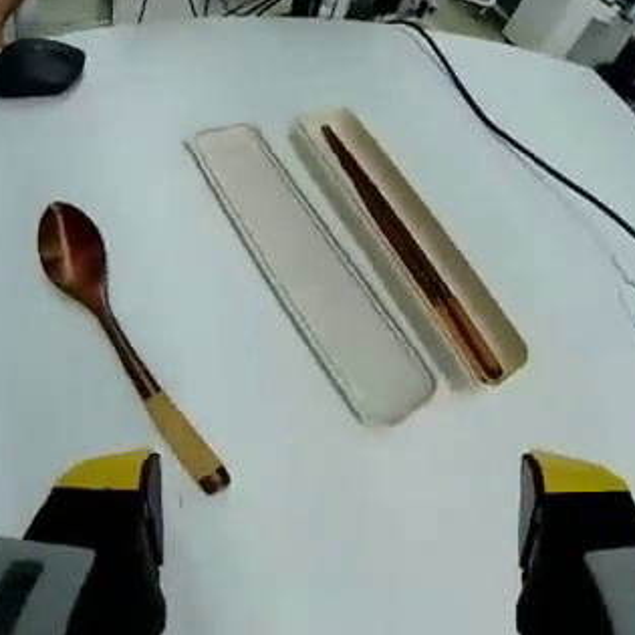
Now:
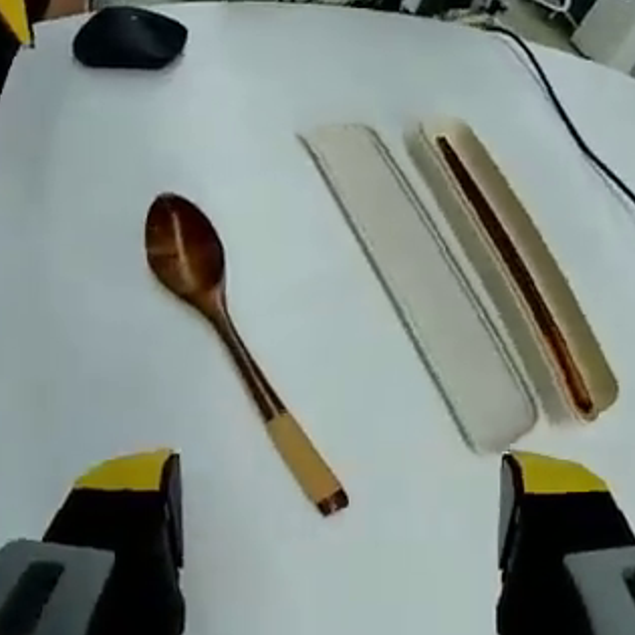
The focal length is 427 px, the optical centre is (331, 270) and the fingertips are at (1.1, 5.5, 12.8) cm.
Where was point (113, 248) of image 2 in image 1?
[14, 257]
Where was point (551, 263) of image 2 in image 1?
[443, 236]
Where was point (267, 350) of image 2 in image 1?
[145, 338]
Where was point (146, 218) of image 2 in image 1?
[38, 226]
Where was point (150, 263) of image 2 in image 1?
[43, 265]
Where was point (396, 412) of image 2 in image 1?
[277, 390]
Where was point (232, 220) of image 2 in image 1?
[118, 224]
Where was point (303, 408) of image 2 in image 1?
[179, 389]
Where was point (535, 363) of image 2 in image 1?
[429, 335]
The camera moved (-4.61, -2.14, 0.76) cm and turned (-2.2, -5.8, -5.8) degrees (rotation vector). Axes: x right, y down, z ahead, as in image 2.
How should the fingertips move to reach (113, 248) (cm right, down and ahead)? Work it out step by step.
In image 1: (14, 257)
Lens distortion: too large to triangulate
Estimated depth: about 21.5 cm
Right of the camera: about -12.1 cm
Down from the camera: about -1.2 cm
Offset = (right, down, depth) - fingertips = (-12.1, -1.2, 21.5) - (1.1, 5.5, 12.8) = (-13.2, -6.7, 8.7) cm
Between the fingers? no
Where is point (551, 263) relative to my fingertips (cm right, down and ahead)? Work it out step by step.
In image 1: (443, 236)
Lens distortion: too large to triangulate
Estimated depth: about 27.0 cm
Right of the camera: about 15.3 cm
Down from the camera: about -0.5 cm
Offset = (right, down, depth) - fingertips = (15.3, -0.5, 27.0) - (1.1, 5.5, 12.8) = (14.2, -6.0, 14.2) cm
Between the fingers? no
